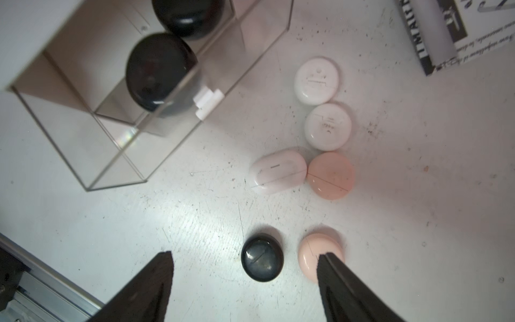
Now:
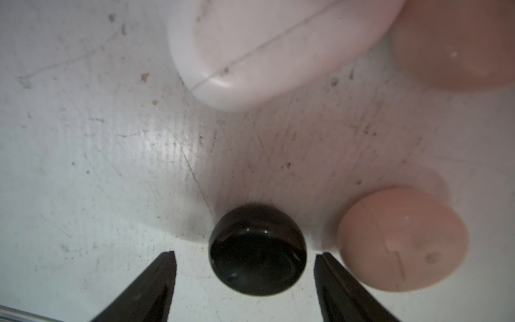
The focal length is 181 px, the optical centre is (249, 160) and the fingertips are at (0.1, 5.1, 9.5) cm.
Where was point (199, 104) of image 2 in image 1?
[250, 191]
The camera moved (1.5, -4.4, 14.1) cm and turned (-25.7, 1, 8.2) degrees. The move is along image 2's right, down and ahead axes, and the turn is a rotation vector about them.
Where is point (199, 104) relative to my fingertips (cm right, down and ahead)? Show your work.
In image 1: (250, 191)
Lens distortion: small
Without the rotation = (250, 191) rotated by (25.7, -1, -8.2) degrees = (245, 108)
Shift in x = 245 - 199 = 46 px
Pixels from centre = 245 - 249 = -4 px
Depth = (focal length * move right - pixels from centre * move ahead) / shift = (181 * 1.5 - (-4) * 14.1) / 46 = (271.5 - (-56.4)) / 46 = 327.9 / 46 = 7.1 cm
Right of the camera = (x - centre x) * depth / focal length = (199 - 249) * 7.1 / 181 = -2.0 cm
Down from the camera = (y - centre y) * depth / focal length = (104 - 160) * 7.1 / 181 = -2.2 cm
From the fingertips = (right, down, depth) - fingertips = (-2.0, -2.2, 7.1) - (0.1, 5.1, 9.5) = (-2.1, -7.3, -2.4) cm
Between the fingers? no
